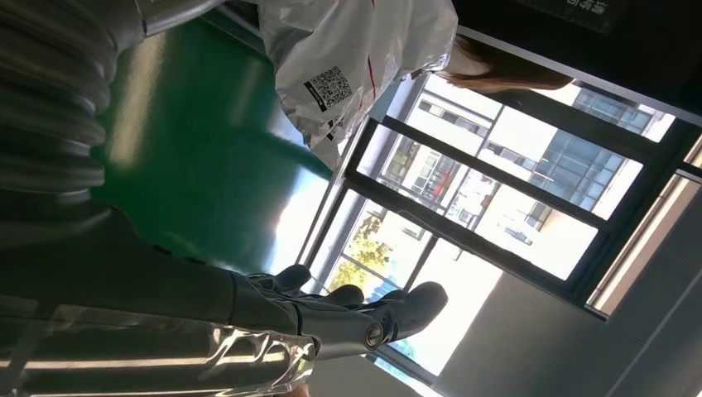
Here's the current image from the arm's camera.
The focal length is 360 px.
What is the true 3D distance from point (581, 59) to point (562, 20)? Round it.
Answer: 6cm.
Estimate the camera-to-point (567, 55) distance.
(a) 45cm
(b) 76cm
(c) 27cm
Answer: (a)
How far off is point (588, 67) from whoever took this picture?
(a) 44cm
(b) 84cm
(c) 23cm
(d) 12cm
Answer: (a)
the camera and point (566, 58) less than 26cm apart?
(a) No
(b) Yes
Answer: (a)
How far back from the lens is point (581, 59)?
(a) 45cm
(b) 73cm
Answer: (a)
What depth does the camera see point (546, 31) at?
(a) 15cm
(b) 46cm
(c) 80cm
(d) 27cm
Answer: (b)
